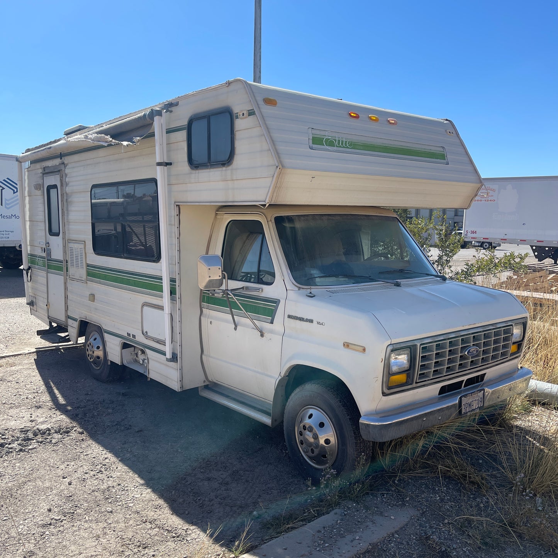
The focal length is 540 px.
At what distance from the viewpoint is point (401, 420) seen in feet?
11.6

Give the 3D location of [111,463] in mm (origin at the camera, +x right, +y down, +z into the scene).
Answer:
(-1424, 1569, 4562)

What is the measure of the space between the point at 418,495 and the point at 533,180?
20686 mm

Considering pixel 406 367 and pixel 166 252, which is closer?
pixel 406 367

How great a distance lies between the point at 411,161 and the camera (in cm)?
488

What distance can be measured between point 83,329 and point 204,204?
10.9 feet

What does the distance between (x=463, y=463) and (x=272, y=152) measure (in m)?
2.77

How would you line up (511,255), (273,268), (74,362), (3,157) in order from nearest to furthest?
1. (273,268)
2. (74,362)
3. (511,255)
4. (3,157)

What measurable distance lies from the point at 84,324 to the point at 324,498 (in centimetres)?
444

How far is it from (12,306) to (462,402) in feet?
35.1

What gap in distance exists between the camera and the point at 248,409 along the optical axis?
459 centimetres

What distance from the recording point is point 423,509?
12.0 ft

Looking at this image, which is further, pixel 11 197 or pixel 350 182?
pixel 11 197

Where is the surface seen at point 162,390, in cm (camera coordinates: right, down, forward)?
(-139, 134, 641)

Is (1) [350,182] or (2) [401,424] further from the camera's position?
(1) [350,182]

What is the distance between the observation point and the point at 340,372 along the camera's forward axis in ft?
12.2

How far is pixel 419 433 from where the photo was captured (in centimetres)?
429

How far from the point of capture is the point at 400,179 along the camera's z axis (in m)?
4.73

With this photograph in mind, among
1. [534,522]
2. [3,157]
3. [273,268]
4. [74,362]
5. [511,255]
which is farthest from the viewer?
[3,157]

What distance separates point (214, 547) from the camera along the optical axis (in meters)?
3.38

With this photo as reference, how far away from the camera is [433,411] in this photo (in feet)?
12.2

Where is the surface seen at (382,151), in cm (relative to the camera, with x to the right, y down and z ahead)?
(91, -112, 469)

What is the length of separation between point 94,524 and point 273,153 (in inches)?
113
